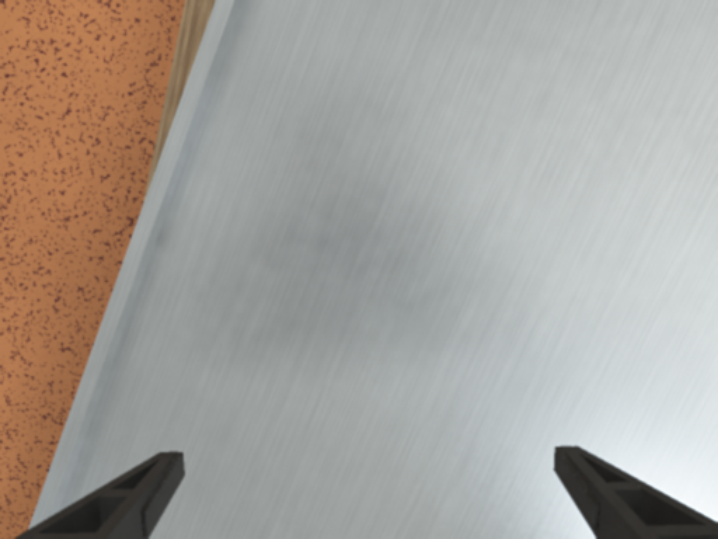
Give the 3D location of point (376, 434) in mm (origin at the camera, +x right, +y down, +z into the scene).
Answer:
(6, 53, 182)

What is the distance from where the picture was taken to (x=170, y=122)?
16.7 centimetres

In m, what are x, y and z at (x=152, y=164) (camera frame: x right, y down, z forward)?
(-0.061, -0.031, 0.169)

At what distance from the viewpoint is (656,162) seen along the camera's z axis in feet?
0.558

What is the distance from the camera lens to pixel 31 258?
17.3 centimetres

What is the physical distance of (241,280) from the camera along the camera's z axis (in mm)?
173

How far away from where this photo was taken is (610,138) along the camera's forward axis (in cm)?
16.9

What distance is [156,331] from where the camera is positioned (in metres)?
0.175

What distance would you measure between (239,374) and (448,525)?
0.280ft

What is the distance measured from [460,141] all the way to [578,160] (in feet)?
0.118

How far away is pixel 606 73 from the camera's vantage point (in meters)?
0.166

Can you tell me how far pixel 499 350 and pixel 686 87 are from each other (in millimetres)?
95

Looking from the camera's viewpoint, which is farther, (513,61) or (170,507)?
(170,507)

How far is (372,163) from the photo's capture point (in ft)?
0.551

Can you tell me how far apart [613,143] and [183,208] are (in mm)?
129
